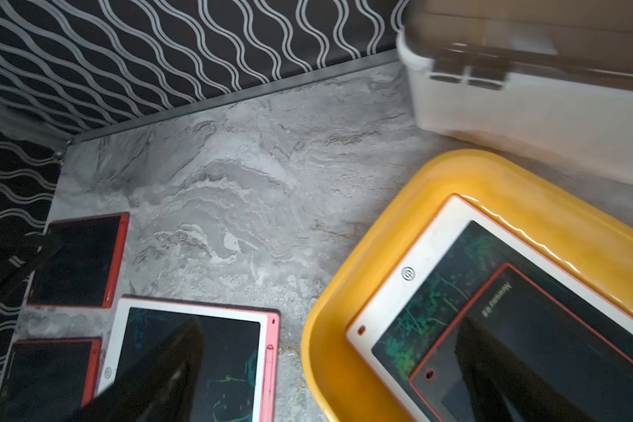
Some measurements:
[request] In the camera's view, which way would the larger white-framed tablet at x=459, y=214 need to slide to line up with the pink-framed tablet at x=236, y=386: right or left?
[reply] left
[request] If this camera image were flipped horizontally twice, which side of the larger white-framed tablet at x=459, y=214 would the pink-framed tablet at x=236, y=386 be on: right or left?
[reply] left
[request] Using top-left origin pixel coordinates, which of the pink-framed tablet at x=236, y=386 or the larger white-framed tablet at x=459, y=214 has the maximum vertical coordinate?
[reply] the pink-framed tablet
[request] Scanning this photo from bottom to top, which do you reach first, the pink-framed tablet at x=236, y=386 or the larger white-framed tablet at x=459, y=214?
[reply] the pink-framed tablet
